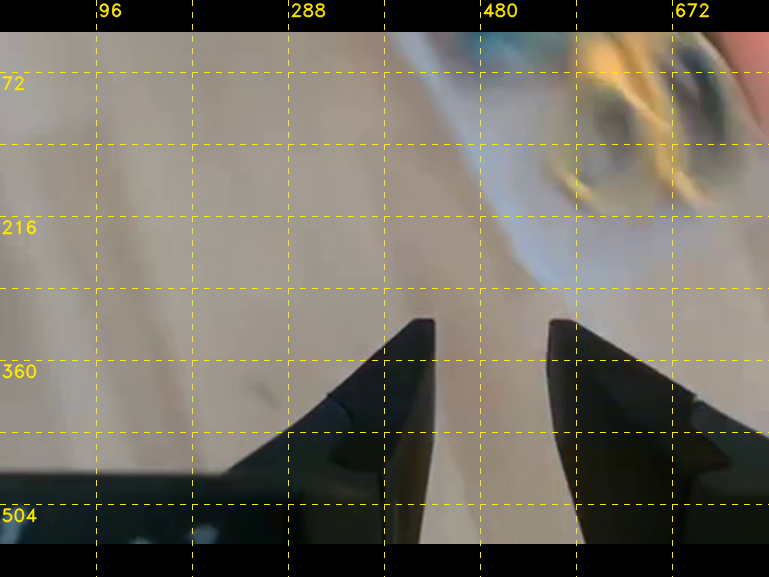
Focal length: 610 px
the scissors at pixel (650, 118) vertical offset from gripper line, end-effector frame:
1.6 centimetres up
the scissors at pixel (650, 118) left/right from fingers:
7.4 centimetres right
